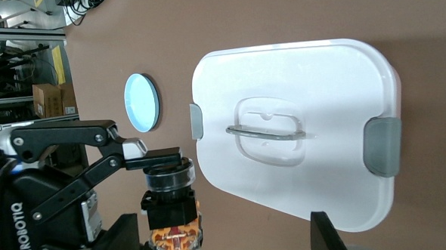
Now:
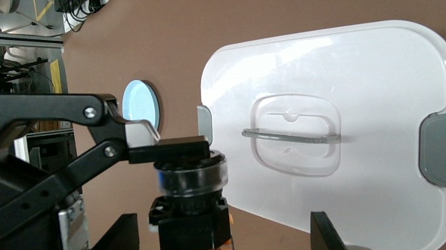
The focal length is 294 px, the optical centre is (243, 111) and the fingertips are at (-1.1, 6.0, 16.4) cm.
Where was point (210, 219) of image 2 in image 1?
[181, 205]
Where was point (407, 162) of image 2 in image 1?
[354, 155]
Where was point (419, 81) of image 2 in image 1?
[363, 91]
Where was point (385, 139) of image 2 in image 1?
[339, 137]
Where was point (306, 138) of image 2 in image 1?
[277, 136]
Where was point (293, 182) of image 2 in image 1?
[269, 170]
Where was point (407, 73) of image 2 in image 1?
[354, 84]
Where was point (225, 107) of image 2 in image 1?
[213, 106]
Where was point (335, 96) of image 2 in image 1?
[300, 100]
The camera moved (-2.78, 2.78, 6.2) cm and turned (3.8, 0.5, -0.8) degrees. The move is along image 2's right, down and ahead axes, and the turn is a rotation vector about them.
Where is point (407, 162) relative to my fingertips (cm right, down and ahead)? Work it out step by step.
Match in image 1: (354, 155)
Lens distortion: small
Corrected for the turn = (354, 155) rotated by (-3.8, -0.5, 0.8) degrees = (352, 177)
Parallax in x = 352 - 407 = -55 px
Pixels from centre = 352 - 243 = 109 px
Depth = (focal length * move right - pixels from centre * move ahead) / parallax = (294 * (-2.78) - 109 * 6.2) / (-55) = (-817.32 - 675.8) / (-55) = -1493.12 / (-55) = 27.1 cm
Right of the camera = (x - centre x) * depth / focal length = (407 - 243) * 27.1 / 294 = 15.1 cm
Down from the camera = (y - centre y) * depth / focal length = (162 - 111) * 27.1 / 294 = 4.7 cm
Offset = (right, down, depth) - fingertips = (15.1, 4.7, 27.1) - (-1.1, 6.0, 16.4) = (16.2, -1.3, 10.7) cm
If I closed now, would that point be between the fingertips? no
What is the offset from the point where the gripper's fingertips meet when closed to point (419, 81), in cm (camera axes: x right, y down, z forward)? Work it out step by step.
Match in image 1: (363, 91)
Lens distortion: small
Corrected for the turn = (363, 91) rotated by (-3.8, -0.5, 0.8) degrees = (360, 112)
Parallax in x = 360 - 419 = -59 px
Pixels from centre = 360 - 243 = 117 px
Depth = (focal length * move right - pixels from centre * move ahead) / parallax = (294 * (-2.78) - 117 * 6.2) / (-59) = (-817.32 - 725.4) / (-59) = -1542.72 / (-59) = 26.1 cm
Right of the camera ~ 15.8 cm
Down from the camera ~ -2.7 cm
Offset = (right, down, depth) - fingertips = (15.8, -2.7, 26.1) - (-1.1, 6.0, 16.4) = (16.9, -8.7, 9.7) cm
If I closed now, would that point be between the fingertips? no
